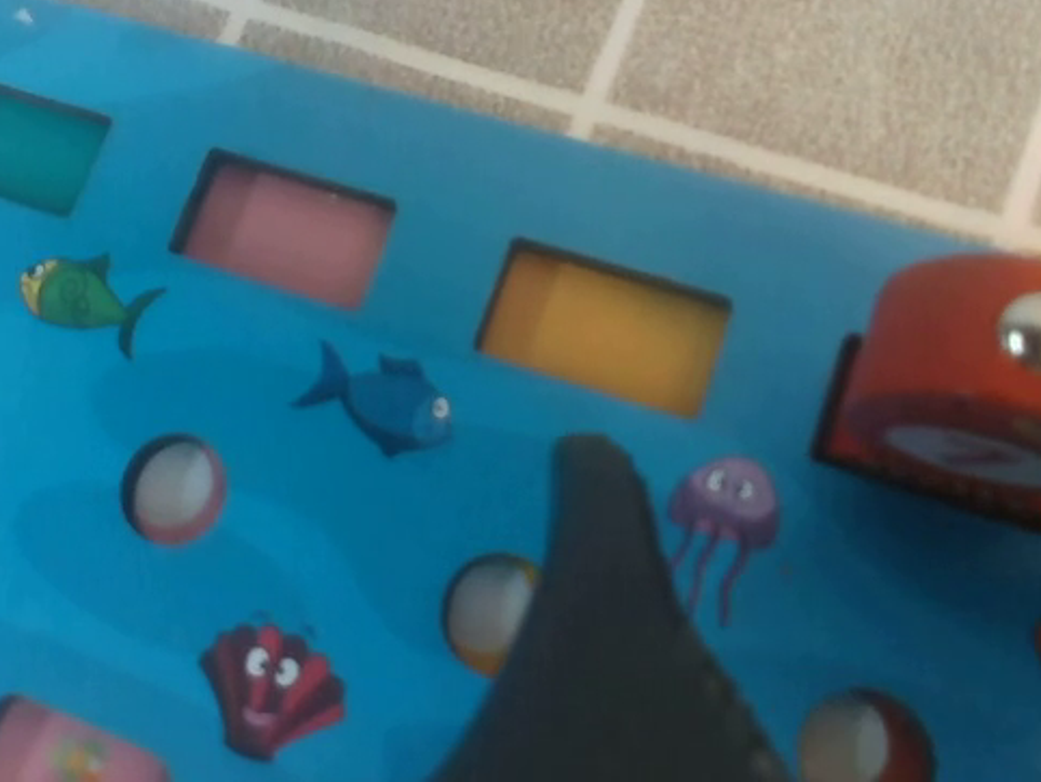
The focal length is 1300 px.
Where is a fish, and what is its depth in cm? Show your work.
Position in the image: (391, 402)
Edge pixels: (323, 367), (450, 435)
Size in pixels = sqrt((450 - 323)^2 + (435 - 367)^2) = 144 px
Real size: about 1.7 cm
Distance from the camera = focal length * real size / size in pixels = 1300 * 1.7 / 144 = 15.3 cm
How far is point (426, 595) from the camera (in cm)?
13.9
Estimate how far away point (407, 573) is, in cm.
14.0
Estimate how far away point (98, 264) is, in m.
0.158
